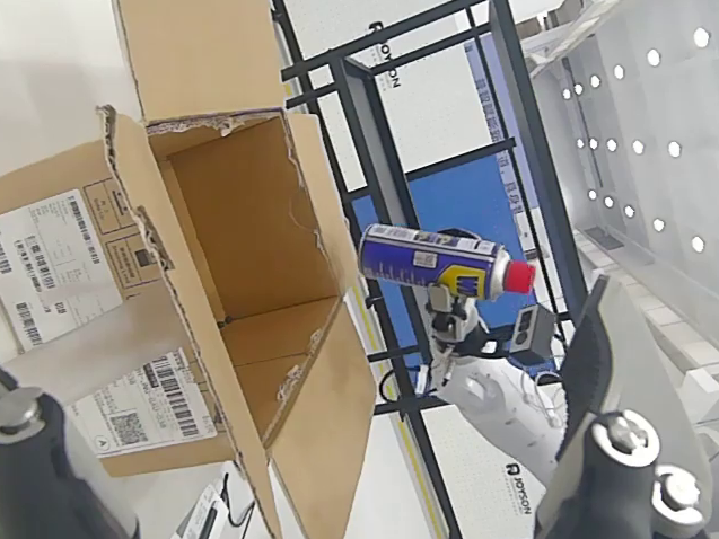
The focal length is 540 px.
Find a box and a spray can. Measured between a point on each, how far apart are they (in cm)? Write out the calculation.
Box: pixel (207, 202), depth ~ 65.7 cm
Spray can: pixel (478, 268), depth ~ 55.5 cm
Offset across the image ~ 31.1 cm
Depth offset = 65.7 - 55.5 = 10.2 cm
Distance = sqrt(offset across the image**2 + depth offset**2) = sqrt(31.1**2 + 10.2**2) = 32.7 cm
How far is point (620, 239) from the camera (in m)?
6.21
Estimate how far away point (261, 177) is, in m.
0.64
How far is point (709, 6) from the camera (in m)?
4.50
